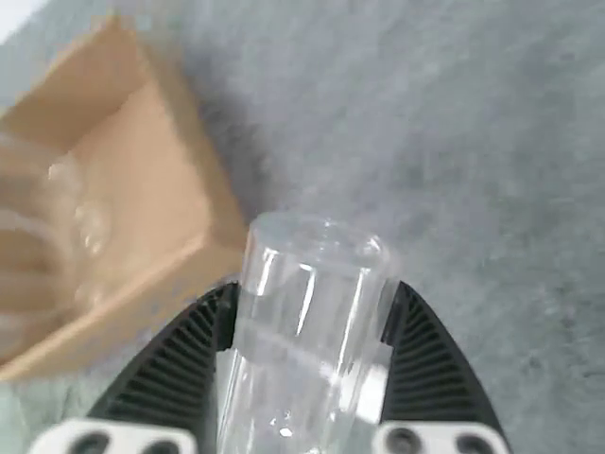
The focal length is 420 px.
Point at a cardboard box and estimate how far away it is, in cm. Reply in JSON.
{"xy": [110, 104], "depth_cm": 29.7}
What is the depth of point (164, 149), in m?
0.281
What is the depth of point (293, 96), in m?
0.253
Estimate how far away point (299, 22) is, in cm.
25.9
